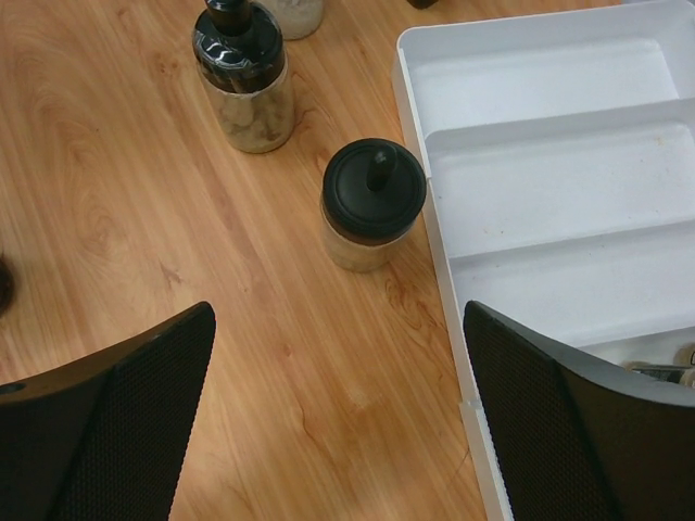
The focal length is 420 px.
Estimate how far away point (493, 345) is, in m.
0.124
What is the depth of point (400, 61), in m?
0.342
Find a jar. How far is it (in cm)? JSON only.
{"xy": [375, 185], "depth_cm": 23.5}
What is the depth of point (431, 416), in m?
0.324
